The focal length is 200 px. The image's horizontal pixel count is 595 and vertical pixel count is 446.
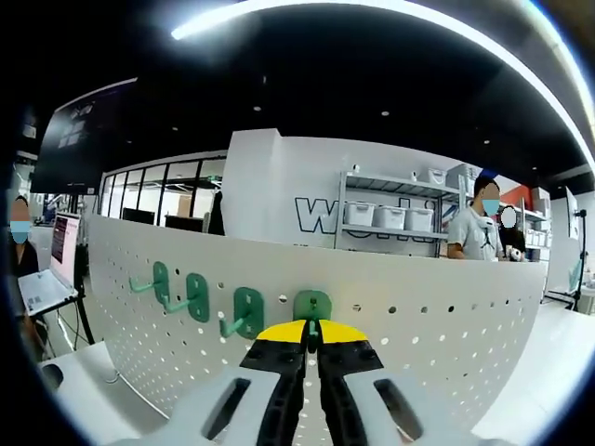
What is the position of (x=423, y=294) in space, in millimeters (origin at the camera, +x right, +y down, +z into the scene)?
(80, 47, 116)

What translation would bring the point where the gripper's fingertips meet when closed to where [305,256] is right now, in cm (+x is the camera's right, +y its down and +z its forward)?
(-1.4, -3.6, 0.1)

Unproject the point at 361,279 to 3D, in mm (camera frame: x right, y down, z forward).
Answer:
(34, 34, 123)

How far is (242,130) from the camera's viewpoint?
2.68 m

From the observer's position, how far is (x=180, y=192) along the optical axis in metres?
3.55

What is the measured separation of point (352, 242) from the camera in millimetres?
2623

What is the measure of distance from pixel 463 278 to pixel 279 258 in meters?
0.14

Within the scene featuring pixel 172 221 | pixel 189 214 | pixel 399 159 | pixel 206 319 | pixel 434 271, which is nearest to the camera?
pixel 434 271

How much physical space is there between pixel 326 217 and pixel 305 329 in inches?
100.70

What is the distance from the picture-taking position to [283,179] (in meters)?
2.73

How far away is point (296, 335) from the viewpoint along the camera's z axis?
8.4 cm

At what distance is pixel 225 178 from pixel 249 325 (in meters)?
2.83

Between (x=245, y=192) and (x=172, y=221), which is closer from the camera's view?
(x=245, y=192)

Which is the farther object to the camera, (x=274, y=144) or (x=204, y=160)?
(x=204, y=160)

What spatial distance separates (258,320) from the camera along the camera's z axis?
0.13 meters

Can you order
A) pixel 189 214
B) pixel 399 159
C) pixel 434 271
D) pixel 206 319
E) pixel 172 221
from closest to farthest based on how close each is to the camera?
pixel 434 271 → pixel 206 319 → pixel 399 159 → pixel 172 221 → pixel 189 214

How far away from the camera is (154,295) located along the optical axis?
5.89 inches

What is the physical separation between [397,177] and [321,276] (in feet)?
9.12

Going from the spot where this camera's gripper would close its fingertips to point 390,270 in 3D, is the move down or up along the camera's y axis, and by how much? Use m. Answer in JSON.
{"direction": "up", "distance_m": 0.027}

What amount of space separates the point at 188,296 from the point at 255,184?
2.58 meters

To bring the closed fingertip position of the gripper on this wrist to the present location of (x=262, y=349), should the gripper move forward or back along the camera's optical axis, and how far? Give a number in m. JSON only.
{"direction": "back", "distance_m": 0.059}

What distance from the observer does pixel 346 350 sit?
0.238 ft

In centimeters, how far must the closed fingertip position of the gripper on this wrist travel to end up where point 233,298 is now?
6.9

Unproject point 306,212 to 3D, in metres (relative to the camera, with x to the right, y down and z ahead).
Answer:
(-0.040, -0.213, 2.667)

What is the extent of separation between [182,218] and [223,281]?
148.08 inches

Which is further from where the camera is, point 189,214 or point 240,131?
point 189,214

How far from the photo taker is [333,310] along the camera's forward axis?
12.5 centimetres
